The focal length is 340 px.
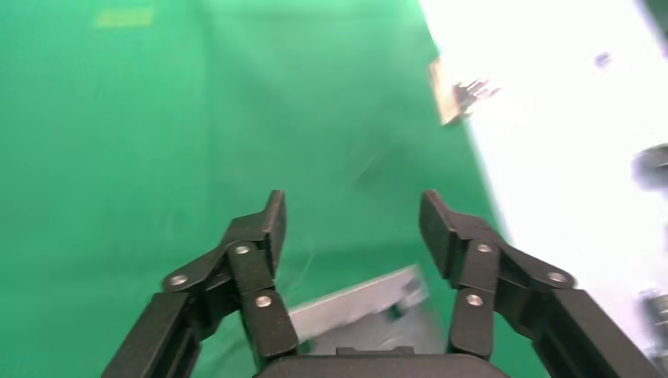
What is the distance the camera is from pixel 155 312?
0.084 meters

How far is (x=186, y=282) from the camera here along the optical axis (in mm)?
96

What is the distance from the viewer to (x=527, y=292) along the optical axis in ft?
0.327

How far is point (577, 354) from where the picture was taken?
0.264 ft

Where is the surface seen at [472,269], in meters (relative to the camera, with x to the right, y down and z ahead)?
(0.039, 0.022, 0.099)

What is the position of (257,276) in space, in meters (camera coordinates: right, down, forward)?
(-0.022, 0.024, 0.097)

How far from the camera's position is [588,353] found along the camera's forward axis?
0.077 meters

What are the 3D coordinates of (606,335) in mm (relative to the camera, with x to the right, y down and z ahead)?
(62, 32, 77)

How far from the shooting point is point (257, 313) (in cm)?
8.4

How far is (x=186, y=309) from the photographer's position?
0.089 meters

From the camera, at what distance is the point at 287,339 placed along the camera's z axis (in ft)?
0.252

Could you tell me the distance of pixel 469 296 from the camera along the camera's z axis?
0.088 metres

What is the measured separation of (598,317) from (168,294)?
0.108 meters
